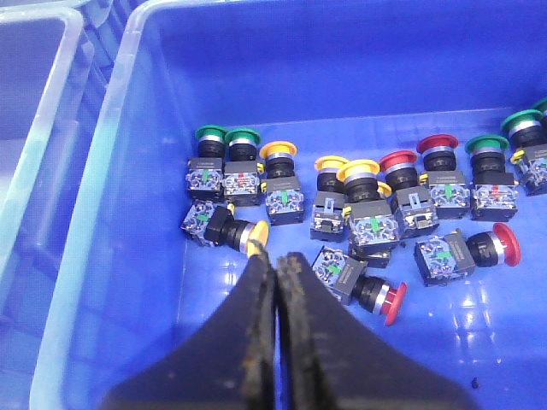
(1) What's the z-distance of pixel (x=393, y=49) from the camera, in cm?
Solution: approximately 38.3 cm
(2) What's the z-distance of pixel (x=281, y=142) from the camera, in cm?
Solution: approximately 41.7 cm
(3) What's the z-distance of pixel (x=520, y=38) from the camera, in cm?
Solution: approximately 37.3 cm
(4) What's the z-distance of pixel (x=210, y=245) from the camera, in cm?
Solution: approximately 39.3 cm
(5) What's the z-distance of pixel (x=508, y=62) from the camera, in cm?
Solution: approximately 39.8 cm
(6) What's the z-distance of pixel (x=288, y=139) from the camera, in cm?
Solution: approximately 46.0 cm
